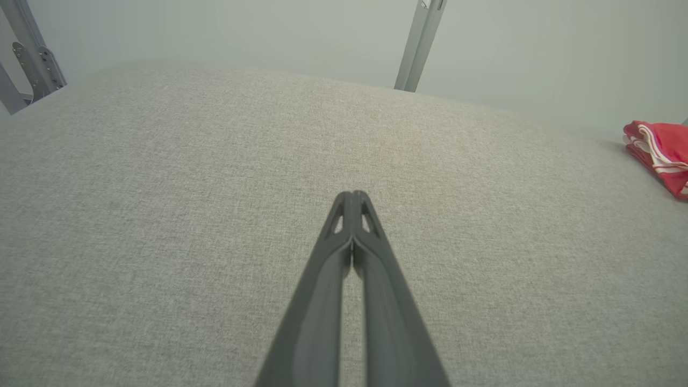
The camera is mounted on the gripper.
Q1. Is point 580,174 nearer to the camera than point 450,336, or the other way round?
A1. Point 450,336

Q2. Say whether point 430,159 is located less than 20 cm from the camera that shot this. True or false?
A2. False

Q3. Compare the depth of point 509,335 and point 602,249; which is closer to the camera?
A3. Point 509,335

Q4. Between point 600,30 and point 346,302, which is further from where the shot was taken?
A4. Point 600,30

